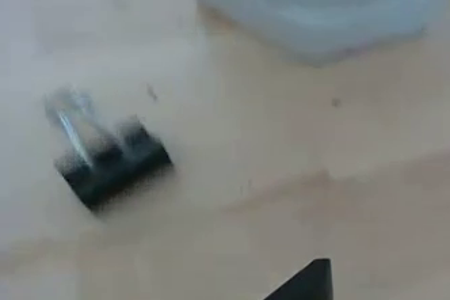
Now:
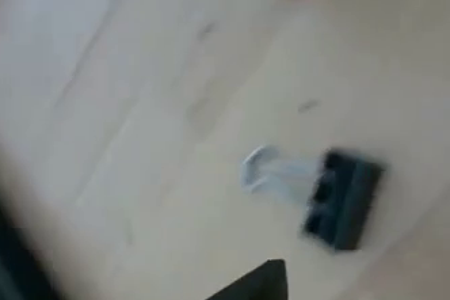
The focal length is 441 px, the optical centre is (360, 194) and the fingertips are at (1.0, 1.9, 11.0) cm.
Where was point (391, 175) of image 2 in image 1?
[174, 176]
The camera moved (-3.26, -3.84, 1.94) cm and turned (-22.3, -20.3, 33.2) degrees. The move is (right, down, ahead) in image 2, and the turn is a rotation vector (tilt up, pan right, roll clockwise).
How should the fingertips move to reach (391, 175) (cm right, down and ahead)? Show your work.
In image 1: (174, 176)
Lens distortion: small
With the camera's turn undone = (174, 176) rotated by (22.3, 20.3, -33.2) degrees = (300, 72)
Shift in y = 72 − 175 = -103 px
Pixels from centre = 72 − 194 = -122 px
Depth = (focal length × move down − pixels from centre × move ahead) ÷ shift = (441 × (-3.84) − (-122) × 1.94) ÷ (-103) = (-1693.44 − (-236.68)) ÷ (-103) = -1456.76 ÷ (-103) = 14.1 cm
Right of the camera = (x − centre x) × depth ÷ focal length = (391 − 360) × 14.1 ÷ 441 = 1.0 cm
Down from the camera = (y − centre y) × depth ÷ focal length = (175 − 194) × 14.1 ÷ 441 = -0.6 cm
From the fingertips = (right, down, depth) − fingertips = (1.0, -0.6, 14.1) − (1.0, 1.9, 11.0) = (0.0, -2.5, 3.1) cm
Between the fingers? no
